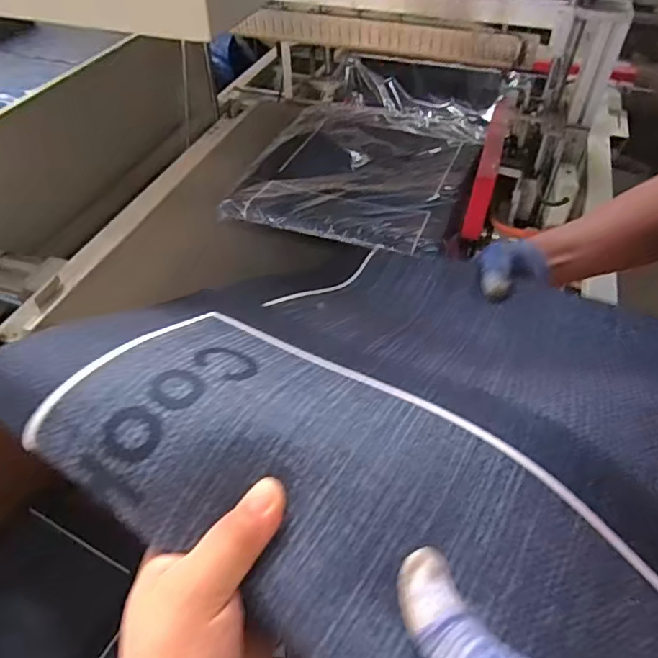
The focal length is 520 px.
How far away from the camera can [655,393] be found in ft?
1.27

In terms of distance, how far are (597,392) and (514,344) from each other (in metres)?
0.09

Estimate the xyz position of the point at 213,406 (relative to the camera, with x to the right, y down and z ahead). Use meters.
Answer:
(-0.060, 0.040, 0.270)

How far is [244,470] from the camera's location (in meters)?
0.26

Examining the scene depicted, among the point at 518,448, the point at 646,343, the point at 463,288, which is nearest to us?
the point at 518,448

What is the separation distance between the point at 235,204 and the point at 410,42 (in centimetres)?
60.3

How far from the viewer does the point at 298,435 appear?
265 millimetres

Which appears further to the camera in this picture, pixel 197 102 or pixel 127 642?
pixel 197 102

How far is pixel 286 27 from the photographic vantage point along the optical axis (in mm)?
1302

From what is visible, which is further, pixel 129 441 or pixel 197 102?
pixel 197 102

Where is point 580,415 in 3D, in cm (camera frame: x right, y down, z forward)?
(16.2, 5.6, 33.7)

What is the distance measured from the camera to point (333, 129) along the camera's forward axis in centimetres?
123.2

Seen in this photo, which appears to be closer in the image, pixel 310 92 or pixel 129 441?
pixel 129 441

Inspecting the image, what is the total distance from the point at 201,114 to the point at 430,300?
1.24 m

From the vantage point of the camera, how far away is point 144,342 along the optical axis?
1.022ft

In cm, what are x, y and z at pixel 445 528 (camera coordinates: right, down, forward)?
(5.7, 9.7, 25.5)

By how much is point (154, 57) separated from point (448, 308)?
1.25 m

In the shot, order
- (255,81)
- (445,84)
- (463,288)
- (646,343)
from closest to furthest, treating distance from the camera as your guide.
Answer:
(646,343) → (463,288) → (445,84) → (255,81)

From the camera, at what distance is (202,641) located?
21.6 cm

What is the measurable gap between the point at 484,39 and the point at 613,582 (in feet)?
3.99

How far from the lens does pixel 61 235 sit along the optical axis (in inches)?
55.74

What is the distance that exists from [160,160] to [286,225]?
709 mm

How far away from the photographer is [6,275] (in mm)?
1009
